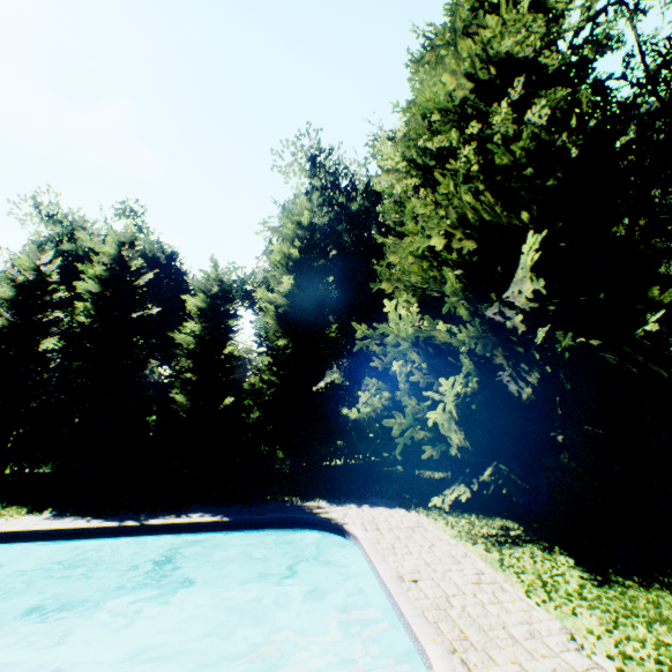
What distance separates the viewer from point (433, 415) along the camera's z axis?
34.5ft

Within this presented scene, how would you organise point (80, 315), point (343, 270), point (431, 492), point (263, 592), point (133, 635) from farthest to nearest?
point (343, 270) > point (80, 315) > point (431, 492) > point (263, 592) > point (133, 635)

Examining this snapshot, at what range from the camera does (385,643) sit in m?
8.24

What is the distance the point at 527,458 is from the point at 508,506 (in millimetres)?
2436

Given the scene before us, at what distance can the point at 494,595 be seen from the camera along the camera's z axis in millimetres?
7556

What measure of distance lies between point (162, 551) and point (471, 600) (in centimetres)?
970

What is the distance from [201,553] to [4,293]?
17841 mm

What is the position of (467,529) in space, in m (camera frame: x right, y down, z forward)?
(4.07, 5.95, 11.40)

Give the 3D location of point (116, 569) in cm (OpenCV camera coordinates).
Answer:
(-683, 728, 1194)

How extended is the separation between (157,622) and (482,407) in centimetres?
1120

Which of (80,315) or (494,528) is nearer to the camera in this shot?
(494,528)

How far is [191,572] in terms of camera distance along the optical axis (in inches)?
481

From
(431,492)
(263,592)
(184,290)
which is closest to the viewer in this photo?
(263,592)

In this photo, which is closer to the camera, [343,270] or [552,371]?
[552,371]

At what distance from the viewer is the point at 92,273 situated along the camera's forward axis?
2035cm

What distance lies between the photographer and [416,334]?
13090 millimetres

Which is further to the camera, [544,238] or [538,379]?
[544,238]

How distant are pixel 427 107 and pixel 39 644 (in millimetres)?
21924

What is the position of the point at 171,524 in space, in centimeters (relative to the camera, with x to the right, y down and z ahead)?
(-531, 612, 1235)

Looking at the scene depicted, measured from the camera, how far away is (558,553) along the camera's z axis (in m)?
9.43

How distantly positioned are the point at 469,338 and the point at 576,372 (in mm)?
3102

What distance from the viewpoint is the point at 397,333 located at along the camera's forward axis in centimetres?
1314

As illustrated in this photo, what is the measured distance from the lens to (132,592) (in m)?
11.9
